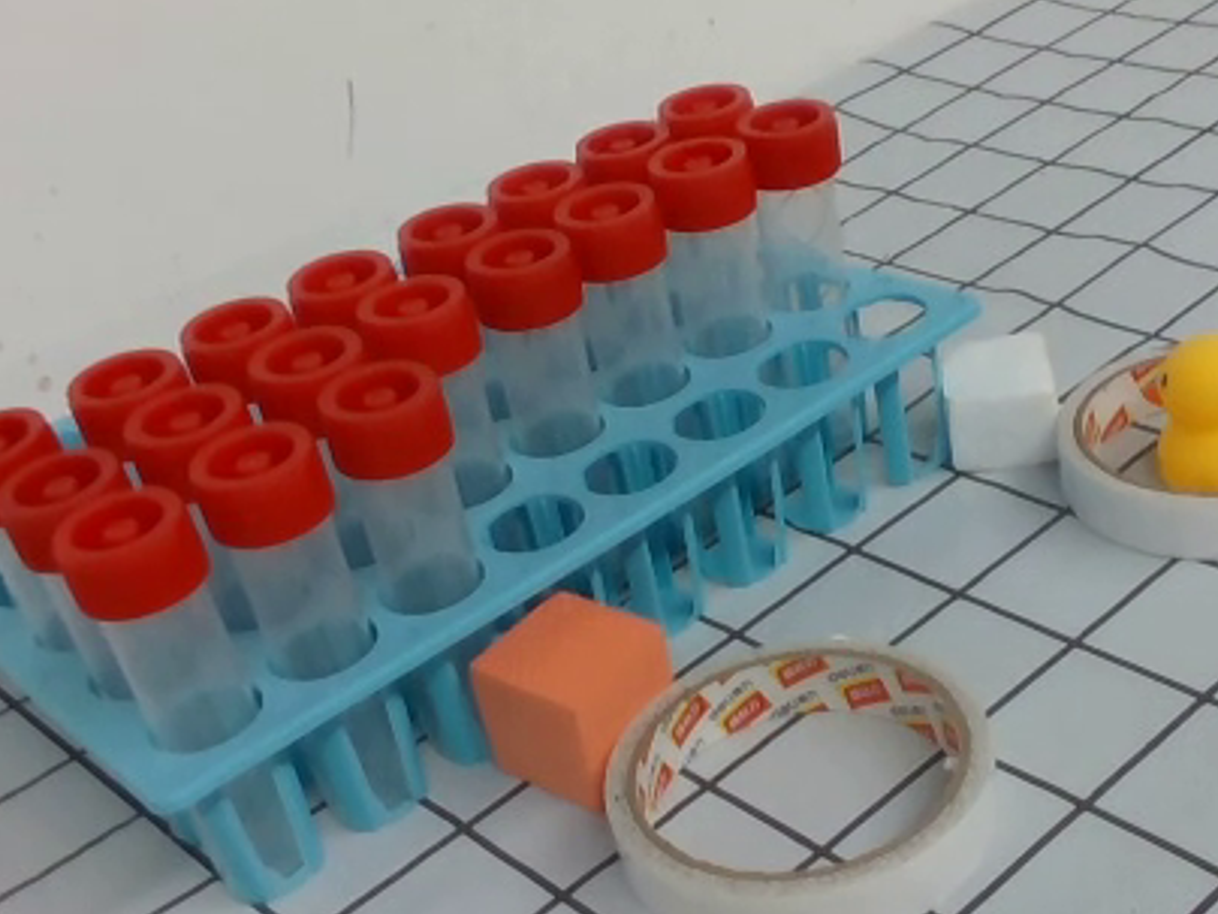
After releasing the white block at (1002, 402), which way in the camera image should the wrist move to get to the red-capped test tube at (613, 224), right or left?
left

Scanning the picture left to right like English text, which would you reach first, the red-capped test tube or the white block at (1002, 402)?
the red-capped test tube

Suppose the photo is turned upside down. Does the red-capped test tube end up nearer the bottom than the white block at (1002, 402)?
yes

